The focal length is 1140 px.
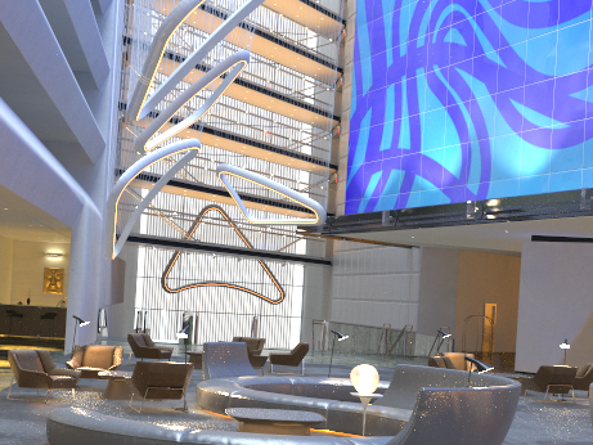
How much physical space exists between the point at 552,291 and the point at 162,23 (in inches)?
615

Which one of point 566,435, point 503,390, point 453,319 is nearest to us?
point 503,390

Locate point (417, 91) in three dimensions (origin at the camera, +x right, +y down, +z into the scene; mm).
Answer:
(3945, -4255, 38029)

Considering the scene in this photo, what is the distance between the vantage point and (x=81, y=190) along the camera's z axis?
33.4m

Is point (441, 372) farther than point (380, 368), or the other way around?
point (380, 368)

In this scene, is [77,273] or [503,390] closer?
[503,390]

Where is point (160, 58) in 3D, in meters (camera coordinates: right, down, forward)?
(-3.01, -3.60, 25.30)

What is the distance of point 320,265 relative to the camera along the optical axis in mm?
62441

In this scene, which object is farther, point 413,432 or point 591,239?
point 591,239

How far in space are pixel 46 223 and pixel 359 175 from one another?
14536mm

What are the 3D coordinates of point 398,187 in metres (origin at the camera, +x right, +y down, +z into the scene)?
(3.40, -1.17, 38.71)

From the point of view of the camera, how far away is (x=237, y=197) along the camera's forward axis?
4075 centimetres

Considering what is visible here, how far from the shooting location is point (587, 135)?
29.6 meters

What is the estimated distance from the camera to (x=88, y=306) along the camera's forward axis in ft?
113

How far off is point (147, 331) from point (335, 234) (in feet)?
25.0

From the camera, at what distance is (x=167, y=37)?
24397 mm

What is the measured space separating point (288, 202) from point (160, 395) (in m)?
40.3

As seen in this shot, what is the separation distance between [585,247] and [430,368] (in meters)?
19.8

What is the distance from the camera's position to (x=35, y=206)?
78.9 feet

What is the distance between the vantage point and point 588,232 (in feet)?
107

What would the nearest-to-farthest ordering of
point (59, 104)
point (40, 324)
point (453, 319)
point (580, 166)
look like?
1. point (59, 104)
2. point (580, 166)
3. point (40, 324)
4. point (453, 319)

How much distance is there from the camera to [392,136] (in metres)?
39.4

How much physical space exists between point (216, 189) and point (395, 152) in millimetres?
13686
